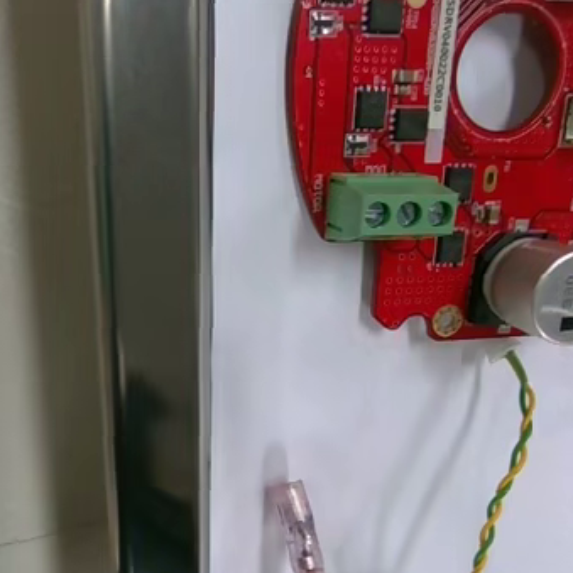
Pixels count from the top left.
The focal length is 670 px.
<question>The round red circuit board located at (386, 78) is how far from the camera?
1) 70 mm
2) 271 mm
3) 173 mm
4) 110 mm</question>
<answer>4) 110 mm</answer>
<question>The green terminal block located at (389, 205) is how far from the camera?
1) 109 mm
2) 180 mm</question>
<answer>1) 109 mm</answer>
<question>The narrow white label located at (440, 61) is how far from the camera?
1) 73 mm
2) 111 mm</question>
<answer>2) 111 mm</answer>
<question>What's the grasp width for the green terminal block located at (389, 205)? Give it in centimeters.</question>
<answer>1.1 cm.</answer>
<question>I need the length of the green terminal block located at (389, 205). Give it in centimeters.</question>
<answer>2.2 cm.</answer>
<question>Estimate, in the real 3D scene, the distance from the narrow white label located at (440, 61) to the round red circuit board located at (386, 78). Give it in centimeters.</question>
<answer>1.0 cm.</answer>
